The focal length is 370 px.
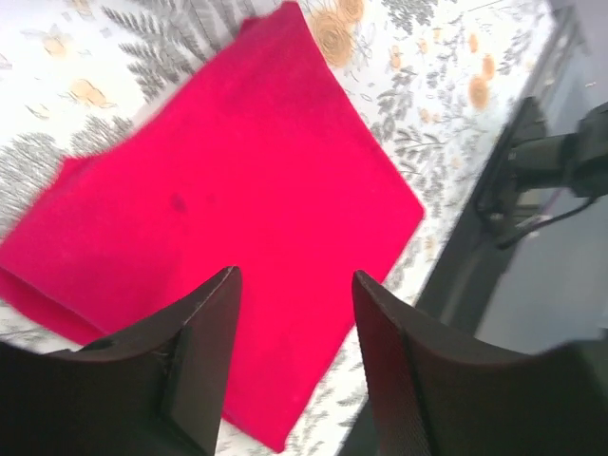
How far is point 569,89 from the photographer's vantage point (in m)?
0.57

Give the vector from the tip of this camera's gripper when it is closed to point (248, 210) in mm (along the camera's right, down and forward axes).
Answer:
(-31, -32, 100)

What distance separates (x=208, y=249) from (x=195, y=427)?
15.2cm

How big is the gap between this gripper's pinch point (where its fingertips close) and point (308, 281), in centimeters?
12.9

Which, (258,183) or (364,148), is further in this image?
(364,148)

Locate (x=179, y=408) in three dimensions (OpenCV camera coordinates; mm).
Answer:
(-25, 38, 79)

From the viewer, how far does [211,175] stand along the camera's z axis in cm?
23.5

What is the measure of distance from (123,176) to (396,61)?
0.27 meters

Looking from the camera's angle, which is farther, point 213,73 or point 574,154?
point 574,154

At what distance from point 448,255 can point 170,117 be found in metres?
0.32

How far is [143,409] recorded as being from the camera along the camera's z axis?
62 millimetres

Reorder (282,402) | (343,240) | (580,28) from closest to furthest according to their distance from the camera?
(282,402), (343,240), (580,28)

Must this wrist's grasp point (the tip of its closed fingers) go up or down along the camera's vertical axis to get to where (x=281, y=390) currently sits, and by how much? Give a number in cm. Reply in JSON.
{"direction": "down", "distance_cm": 9.3}

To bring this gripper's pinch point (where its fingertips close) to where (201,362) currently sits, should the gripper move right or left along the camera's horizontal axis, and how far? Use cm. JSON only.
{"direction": "left", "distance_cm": 2.3}

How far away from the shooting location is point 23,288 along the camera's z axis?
18.8 cm

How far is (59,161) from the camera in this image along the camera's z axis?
0.666 ft

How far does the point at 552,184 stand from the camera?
435mm

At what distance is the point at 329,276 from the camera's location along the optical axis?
286 millimetres

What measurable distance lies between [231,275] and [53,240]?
0.376 ft

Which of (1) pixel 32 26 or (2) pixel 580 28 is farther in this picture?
(2) pixel 580 28

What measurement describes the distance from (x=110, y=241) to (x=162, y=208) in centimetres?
3.4

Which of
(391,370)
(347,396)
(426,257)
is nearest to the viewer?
(391,370)

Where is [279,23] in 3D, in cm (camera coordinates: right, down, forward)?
(-1.1, -14.2, 25.3)

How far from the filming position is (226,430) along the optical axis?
26.5 cm

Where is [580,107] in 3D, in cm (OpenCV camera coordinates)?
(46.2, -20.1, 59.7)

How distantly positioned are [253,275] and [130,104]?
0.430 feet

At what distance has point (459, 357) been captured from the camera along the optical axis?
0.208ft
